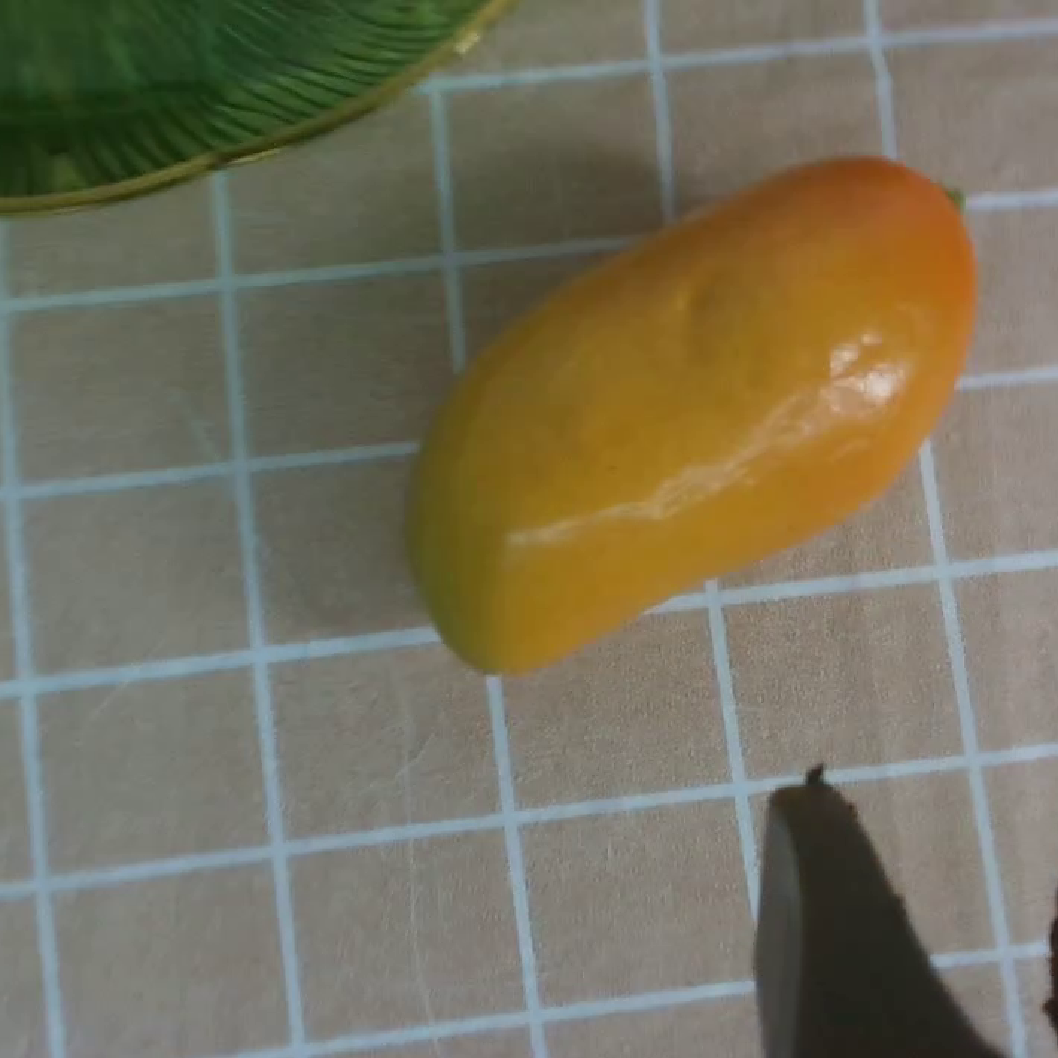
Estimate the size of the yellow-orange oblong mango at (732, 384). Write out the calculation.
True size ≈ 11.4 cm
Endpoints: (407, 542), (974, 268)
Size in the image = √((974 - 407)² + (542 - 268)²) = 630 px
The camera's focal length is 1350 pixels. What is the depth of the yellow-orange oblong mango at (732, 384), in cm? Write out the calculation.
Depth = focal length · true size / size in the image = 1350 · 11.4 / 630 = 24.4 cm
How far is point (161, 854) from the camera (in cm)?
27.9
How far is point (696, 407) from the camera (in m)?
0.23
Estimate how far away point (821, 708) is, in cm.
28.3
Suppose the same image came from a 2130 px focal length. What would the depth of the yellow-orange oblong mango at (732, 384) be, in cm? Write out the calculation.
Depth = focal length · true size / size in the image = 2130 · 11.4 / 630 = 38.5 cm
